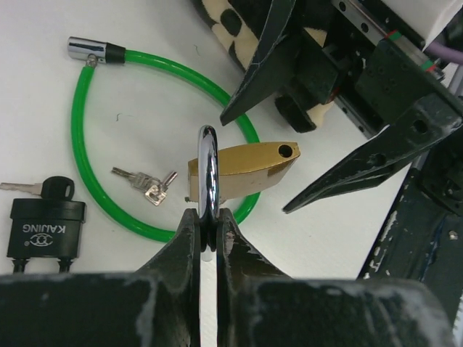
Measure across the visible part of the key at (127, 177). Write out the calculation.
Real size ≈ 4.1 cm
Opposite edges: (112, 172), (152, 185)
Size in pixels = √((152 - 112)² + (185 - 172)²) = 42 px
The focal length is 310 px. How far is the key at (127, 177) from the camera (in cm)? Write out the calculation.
Depth = focal length · real size / size in pixels = 310 · 4.1 / 42 = 30.3 cm
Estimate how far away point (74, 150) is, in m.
0.297
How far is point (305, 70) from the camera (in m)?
0.255
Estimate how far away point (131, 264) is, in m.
0.284
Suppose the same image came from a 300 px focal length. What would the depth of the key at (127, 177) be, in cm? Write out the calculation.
Depth = focal length · real size / size in pixels = 300 · 4.1 / 42 = 29.3 cm
